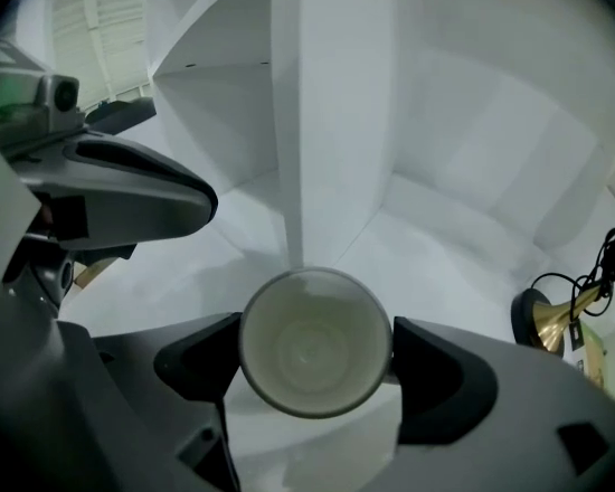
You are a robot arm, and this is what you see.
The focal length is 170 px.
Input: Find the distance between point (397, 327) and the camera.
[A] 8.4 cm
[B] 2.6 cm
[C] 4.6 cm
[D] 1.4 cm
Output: [A] 8.4 cm
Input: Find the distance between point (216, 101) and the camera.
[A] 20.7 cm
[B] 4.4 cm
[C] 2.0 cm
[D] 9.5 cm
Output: [A] 20.7 cm
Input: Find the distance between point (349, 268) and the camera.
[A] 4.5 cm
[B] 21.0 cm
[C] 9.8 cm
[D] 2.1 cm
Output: [B] 21.0 cm
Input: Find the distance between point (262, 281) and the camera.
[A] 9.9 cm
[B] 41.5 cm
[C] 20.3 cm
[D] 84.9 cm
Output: [C] 20.3 cm
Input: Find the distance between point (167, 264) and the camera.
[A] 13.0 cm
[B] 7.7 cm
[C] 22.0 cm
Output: [C] 22.0 cm
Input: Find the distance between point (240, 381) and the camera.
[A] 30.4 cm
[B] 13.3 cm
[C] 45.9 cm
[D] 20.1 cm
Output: [B] 13.3 cm
